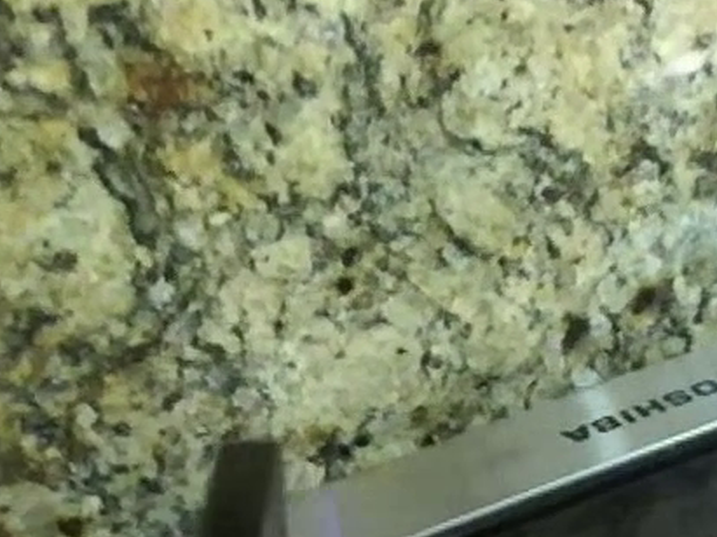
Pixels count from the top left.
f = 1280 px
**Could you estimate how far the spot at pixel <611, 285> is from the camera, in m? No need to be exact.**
0.37 metres

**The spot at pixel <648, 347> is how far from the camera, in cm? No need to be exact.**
38 centimetres

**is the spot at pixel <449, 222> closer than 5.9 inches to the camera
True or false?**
False

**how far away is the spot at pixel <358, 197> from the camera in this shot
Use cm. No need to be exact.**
35 centimetres

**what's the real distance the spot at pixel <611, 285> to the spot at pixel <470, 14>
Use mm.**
90 millimetres

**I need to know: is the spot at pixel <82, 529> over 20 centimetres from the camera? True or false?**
True

